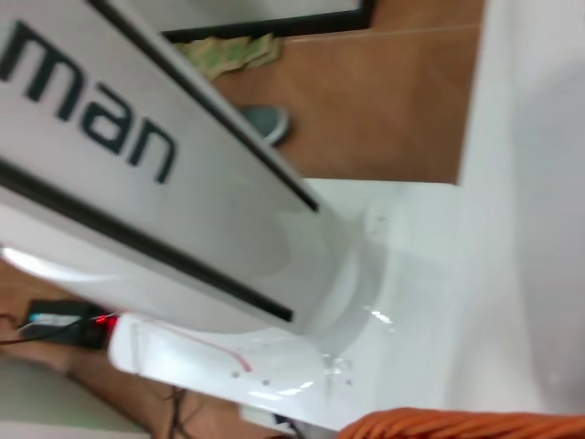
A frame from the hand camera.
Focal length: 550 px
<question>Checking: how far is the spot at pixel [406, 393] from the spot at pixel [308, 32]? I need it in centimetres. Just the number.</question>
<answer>54.3</answer>
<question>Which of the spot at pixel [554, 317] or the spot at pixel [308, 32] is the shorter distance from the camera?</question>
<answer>spot at pixel [554, 317]</answer>
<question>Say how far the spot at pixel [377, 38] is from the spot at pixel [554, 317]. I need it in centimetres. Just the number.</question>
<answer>48.5</answer>
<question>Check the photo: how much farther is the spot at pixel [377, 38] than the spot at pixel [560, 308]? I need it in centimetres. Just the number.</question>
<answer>40.5</answer>
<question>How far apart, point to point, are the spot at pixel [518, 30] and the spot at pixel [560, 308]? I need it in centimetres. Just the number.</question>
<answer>16.5</answer>
